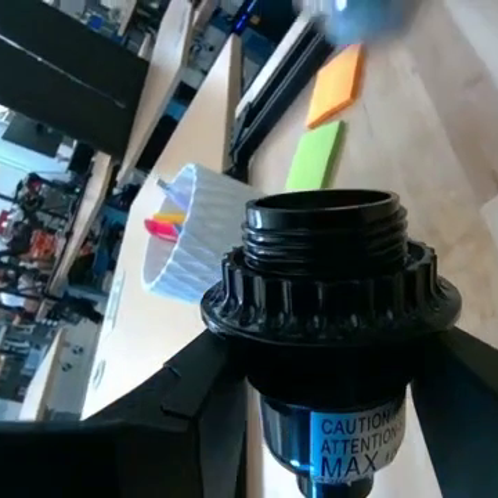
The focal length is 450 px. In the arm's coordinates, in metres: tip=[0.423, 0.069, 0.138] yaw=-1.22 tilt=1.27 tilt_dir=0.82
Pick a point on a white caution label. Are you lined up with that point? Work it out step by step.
White caution label: pixel (354, 437)
Where the gripper would land if lowered straight down: (336, 330)
Offset right in the image ≈ 0.009 m
Offset up in the image ≈ -0.029 m
Image right, in the arm's axes = (cos(yaw), sin(yaw)) = (cos(-1.22), sin(-1.22)) = (0.344, -0.939)
Image up, in the arm's axes = (-sin(yaw), cos(yaw)) = (0.939, 0.344)
Move = offset right × image right + offset up × image up = 0.009 × (0.344, -0.939) + (-0.029) × (0.939, 0.344) = (-0.024, -0.018) m
Target = tip + move = (0.423, 0.069) + (-0.024, -0.018) = (0.399, 0.051) m
Length of the move = √((-0.024)² + (-0.018)²) = 0.030 m
Lined up (within 0.02 m)? 0.030 ≥ 0.02, so no
